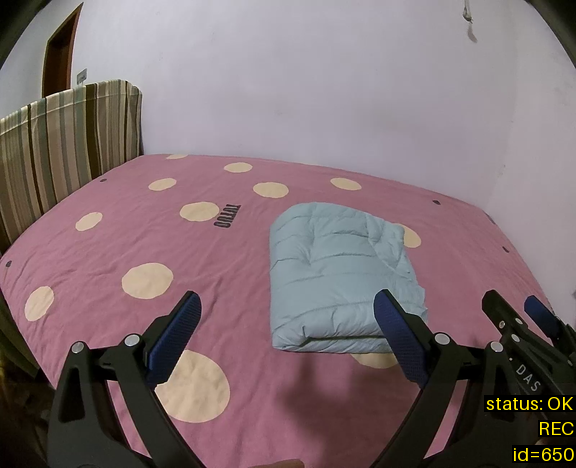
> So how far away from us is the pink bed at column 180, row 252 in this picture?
40.0 centimetres
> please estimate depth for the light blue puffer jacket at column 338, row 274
30.2 centimetres
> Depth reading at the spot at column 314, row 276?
29.8 centimetres
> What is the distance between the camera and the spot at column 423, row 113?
64.6 centimetres
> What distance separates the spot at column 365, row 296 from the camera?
26.8 centimetres
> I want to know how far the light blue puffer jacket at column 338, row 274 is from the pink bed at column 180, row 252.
29.9 centimetres
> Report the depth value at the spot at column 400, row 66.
56.6 centimetres
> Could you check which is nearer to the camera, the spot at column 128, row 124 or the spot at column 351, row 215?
The spot at column 351, row 215
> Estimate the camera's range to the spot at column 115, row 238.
40.9 centimetres
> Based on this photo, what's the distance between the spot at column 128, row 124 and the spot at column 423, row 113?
137.6 centimetres
